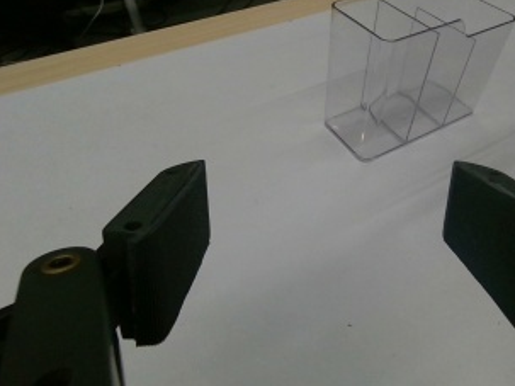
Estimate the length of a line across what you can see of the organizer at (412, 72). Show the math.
True size ≈ 13.7 cm
Opposite edges: (327, 87), (503, 42)
Size in pixels = √((503 - 327)² + (87 - 42)²) = 182 px
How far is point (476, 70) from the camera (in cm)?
28.5
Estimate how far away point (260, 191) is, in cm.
27.1
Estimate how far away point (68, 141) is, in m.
0.30
